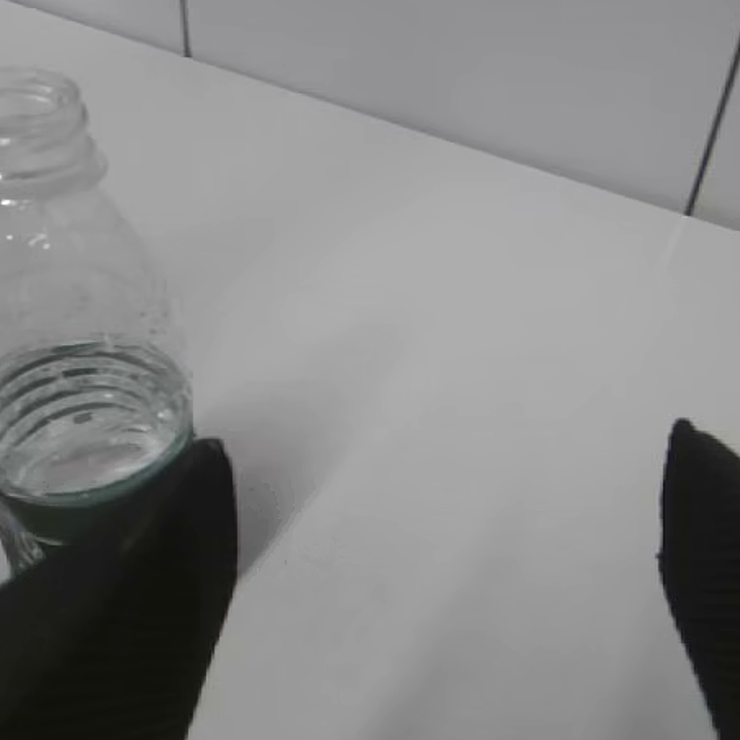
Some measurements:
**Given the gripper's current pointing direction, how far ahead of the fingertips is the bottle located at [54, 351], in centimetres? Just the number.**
8.3

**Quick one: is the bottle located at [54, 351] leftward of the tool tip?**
yes

